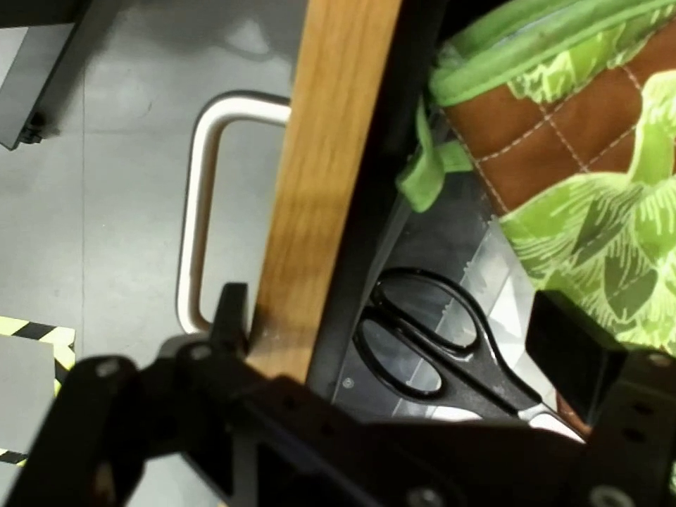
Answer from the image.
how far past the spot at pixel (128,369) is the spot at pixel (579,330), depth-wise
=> Roughly 3.7 cm farther from the camera.
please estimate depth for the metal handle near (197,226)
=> 18.1 cm, roughly.
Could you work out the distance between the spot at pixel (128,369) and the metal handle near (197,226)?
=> Around 8.5 cm.
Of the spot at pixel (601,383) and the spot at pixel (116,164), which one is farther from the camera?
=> The spot at pixel (116,164) is more distant.
